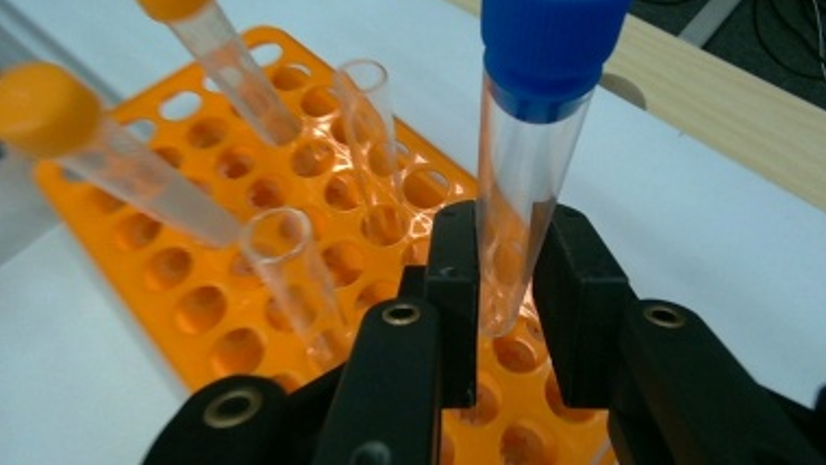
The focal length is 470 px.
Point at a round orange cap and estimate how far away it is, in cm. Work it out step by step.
Location: (51, 114)
Endpoints: (49, 64), (49, 157)
Size in the image = 157 − 64 = 93 px
Actual size ≈ 2.2 cm
Distance from the camera = focal length × actual size ÷ size in the image = 470 × 2.2 ÷ 93 = 11.1 cm
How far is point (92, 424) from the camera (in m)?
0.19
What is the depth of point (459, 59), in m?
0.29
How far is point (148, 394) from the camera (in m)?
0.20
